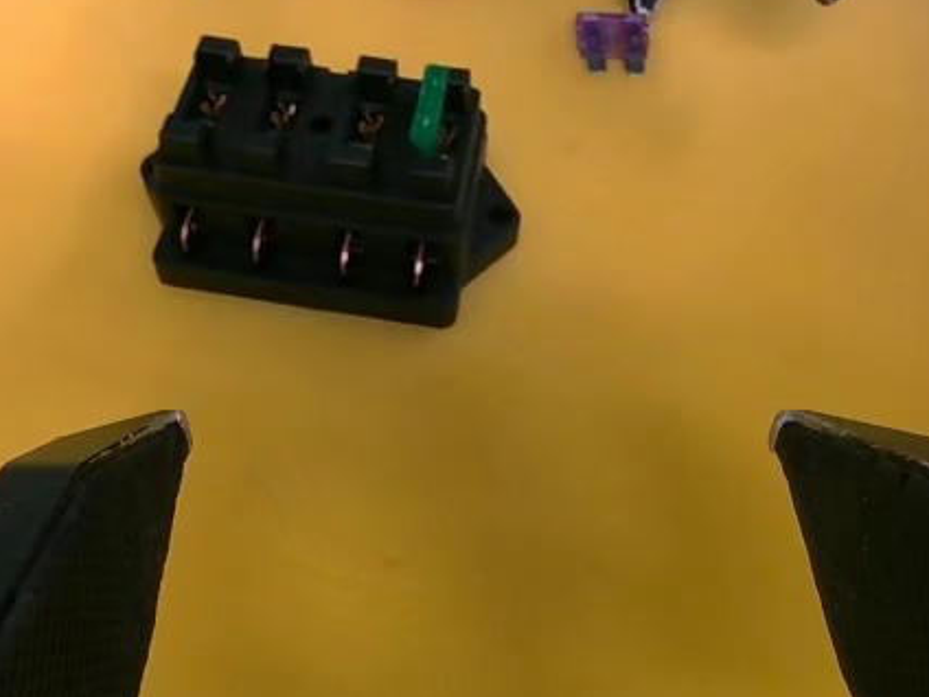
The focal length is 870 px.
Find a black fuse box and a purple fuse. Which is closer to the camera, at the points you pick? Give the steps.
Black fuse box: at (310, 187), depth ≈ 16.5 cm
Purple fuse: at (616, 36), depth ≈ 22.0 cm
Compare the depths: 16.5 < 22.0
Answer: black fuse box
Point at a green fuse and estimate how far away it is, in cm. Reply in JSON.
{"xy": [428, 121], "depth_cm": 16.2}
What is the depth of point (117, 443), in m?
0.084
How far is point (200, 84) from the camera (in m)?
0.178
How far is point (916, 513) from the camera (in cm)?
7.5
